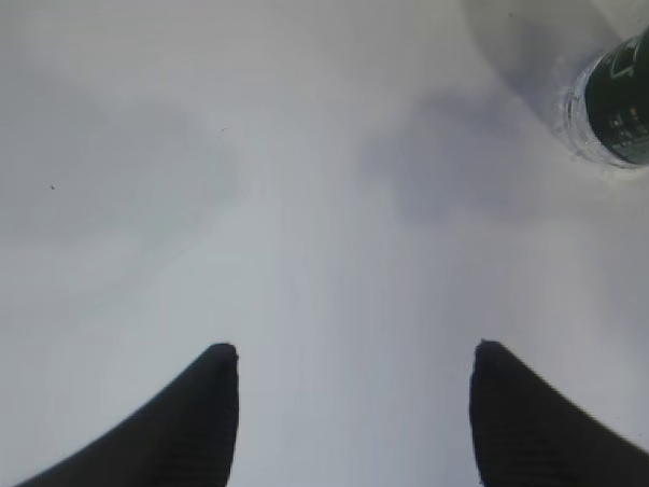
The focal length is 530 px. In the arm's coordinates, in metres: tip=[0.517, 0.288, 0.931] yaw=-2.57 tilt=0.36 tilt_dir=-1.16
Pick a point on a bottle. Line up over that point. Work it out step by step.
Bottle: pixel (625, 108)
Where the gripper would land: (332, 300)
Offset right in the image ≈ 0.120 m
Offset up in the image ≈ 0.086 m
Image right, in the arm's axes = (cos(yaw), sin(yaw)) = (cos(-2.57), sin(-2.57)) = (-0.841, -0.541)
Image up, in the arm's axes = (-sin(yaw), cos(yaw)) = (0.541, -0.841)
Move = offset right × image right + offset up × image up = 0.120 × (-0.841, -0.541) + 0.086 × (0.541, -0.841) = (-0.054, -0.137) m
Target = tip + move = (0.517, 0.288) + (-0.054, -0.137) = (0.463, 0.151) m
Length of the move = √((-0.054)² + (-0.137)²) = 0.147 m
Lined up before the move (within 0.02 m)? 0.147 ≥ 0.02, so no
